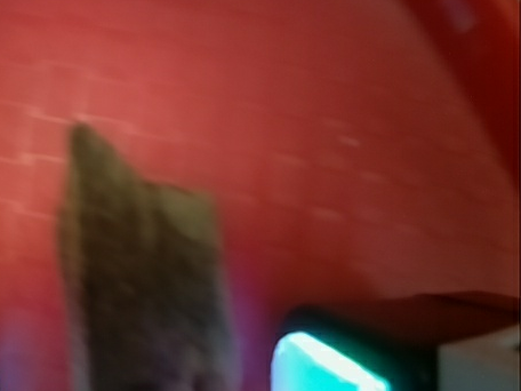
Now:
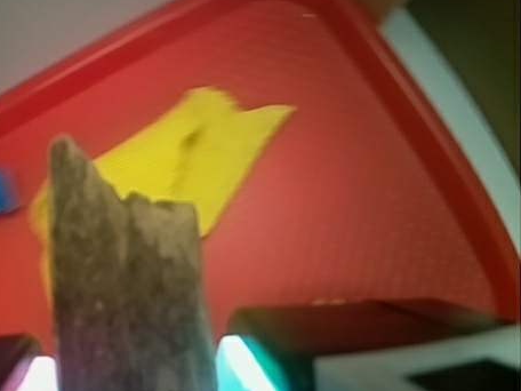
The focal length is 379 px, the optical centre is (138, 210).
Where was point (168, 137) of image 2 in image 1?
out of view
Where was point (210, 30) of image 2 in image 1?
out of view
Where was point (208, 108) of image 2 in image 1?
out of view
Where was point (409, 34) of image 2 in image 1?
out of view
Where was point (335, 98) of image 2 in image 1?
out of view
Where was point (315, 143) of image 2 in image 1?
out of view
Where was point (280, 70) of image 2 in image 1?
out of view
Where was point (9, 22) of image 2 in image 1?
out of view
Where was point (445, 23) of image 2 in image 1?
out of view
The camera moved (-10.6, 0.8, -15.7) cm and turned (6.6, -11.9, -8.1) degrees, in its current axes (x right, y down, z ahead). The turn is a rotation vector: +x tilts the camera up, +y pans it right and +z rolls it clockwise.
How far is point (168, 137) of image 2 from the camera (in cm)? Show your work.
Same point in image 1: out of view, so can't triangulate
Estimated depth ≈ 22.1 cm
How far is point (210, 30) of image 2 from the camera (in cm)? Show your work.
Same point in image 1: out of view, so can't triangulate
Estimated depth ≈ 25.3 cm
